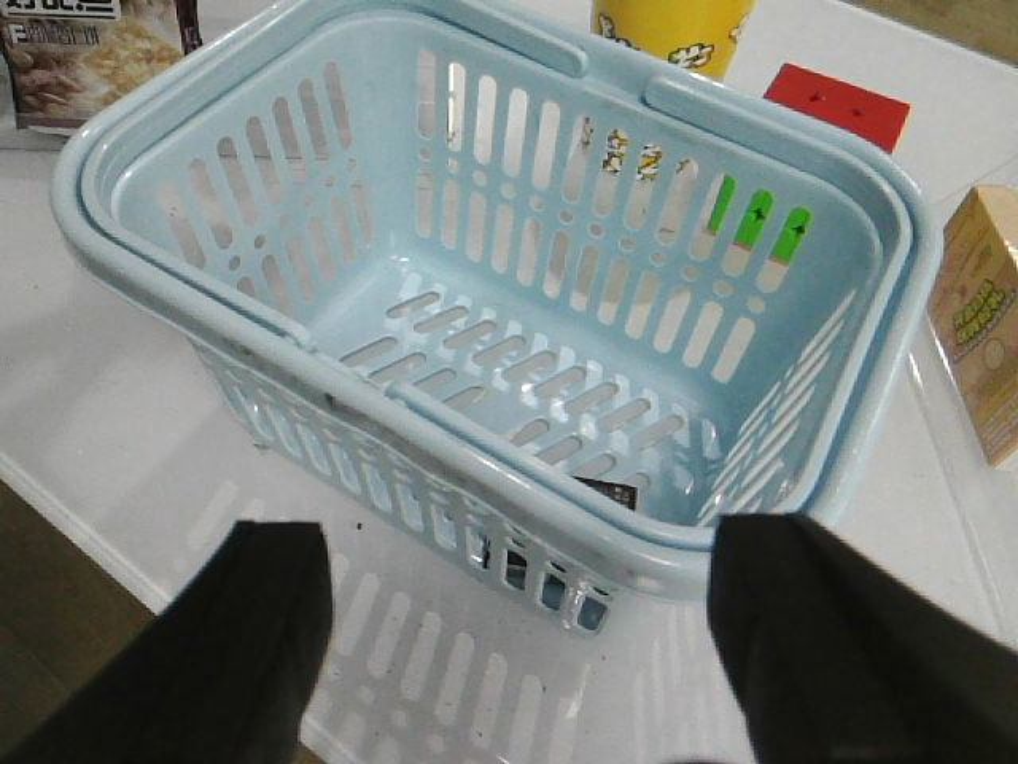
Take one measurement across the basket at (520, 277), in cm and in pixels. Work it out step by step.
Real size ≈ 30.9 cm
Edge pixels: (83, 130), (866, 444)
Apparent size = √((866 − 83)² + (444 − 130)²) = 844 px
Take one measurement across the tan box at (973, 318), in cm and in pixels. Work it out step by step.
Real size ≈ 14.3 cm
Edge pixels: (973, 188), (973, 424)
Apparent size = 424 − 188 = 236 px
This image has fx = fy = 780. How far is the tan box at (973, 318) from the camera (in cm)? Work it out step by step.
Depth = focal length × real size / apparent size = 780 × 14.3 / 236 = 47.3 cm
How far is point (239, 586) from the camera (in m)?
0.10
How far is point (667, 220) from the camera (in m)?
0.41
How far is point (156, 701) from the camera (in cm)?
7.7
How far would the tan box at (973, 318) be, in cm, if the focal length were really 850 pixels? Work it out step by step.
Depth = focal length × real size / apparent size = 850 × 14.3 / 236 = 51.5 cm
